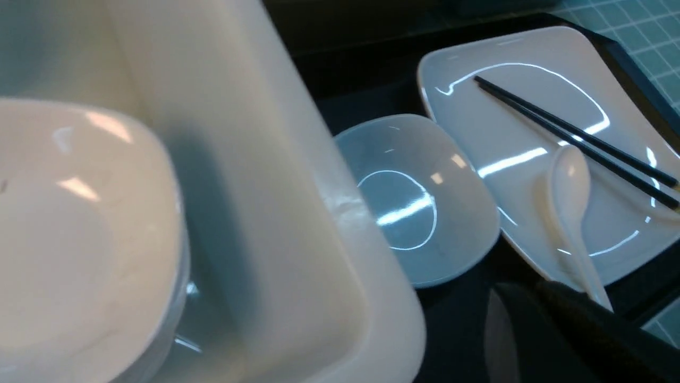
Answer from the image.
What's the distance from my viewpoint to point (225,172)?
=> 23.6 cm
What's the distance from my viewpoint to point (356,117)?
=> 38.7 cm
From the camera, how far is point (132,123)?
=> 20.9 cm
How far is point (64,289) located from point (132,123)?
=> 7.5 cm
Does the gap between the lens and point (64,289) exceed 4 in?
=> yes
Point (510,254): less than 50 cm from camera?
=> yes
